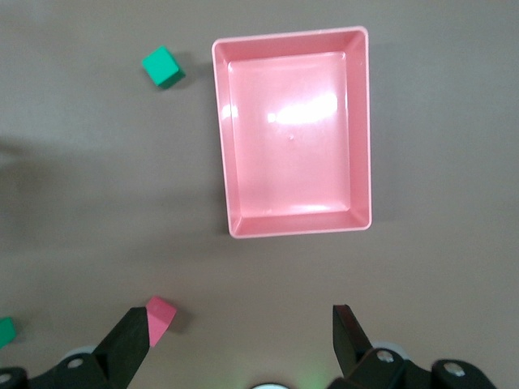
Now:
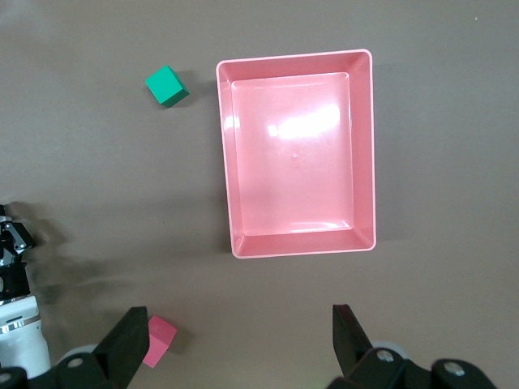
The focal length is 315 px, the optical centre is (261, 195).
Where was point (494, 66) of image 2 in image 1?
[491, 45]
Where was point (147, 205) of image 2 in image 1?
[146, 187]
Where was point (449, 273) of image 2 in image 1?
[444, 253]
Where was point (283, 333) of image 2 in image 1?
[280, 313]
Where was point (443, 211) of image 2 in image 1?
[438, 192]
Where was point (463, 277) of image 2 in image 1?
[457, 257]
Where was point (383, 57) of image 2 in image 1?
[379, 36]
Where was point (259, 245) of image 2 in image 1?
[256, 225]
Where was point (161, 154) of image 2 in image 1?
[159, 136]
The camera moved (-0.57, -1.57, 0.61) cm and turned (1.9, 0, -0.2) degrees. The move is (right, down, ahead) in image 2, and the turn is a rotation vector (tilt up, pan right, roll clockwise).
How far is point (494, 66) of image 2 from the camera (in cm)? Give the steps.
Same point in image 1: (491, 45)
Lens distortion: small
Without the rotation = (491, 45) rotated by (-1.9, 0, 0.2) degrees = (488, 58)
Disparity in y = 58 - 66 = -8 px, too small to triangulate
Depth by eye: about 56.2 cm
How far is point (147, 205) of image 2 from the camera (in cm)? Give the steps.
Same point in image 1: (146, 187)
Lens distortion: small
Without the rotation = (146, 187) rotated by (-1.9, 0, 0.2) degrees = (146, 197)
Disparity in y = 197 - 205 = -8 px, too small to triangulate
Depth by eye: about 62.4 cm
